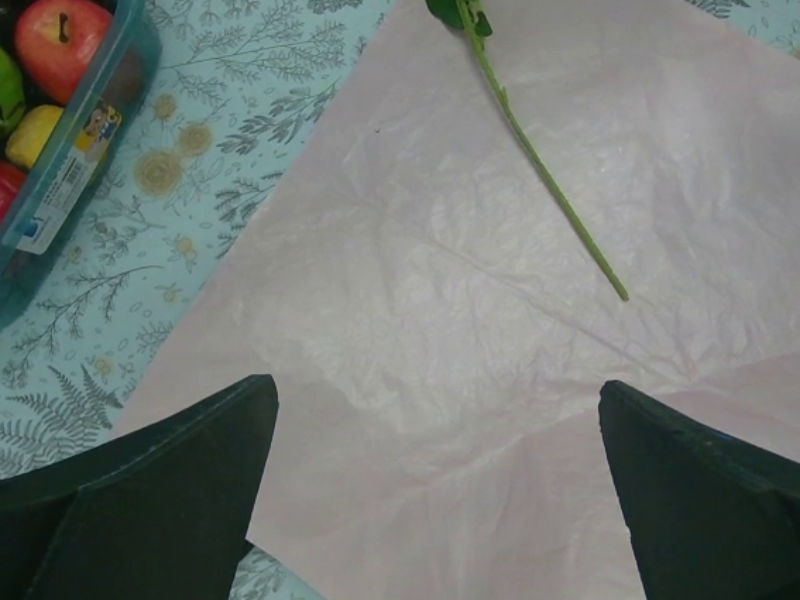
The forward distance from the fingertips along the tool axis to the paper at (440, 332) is 18.6 cm.
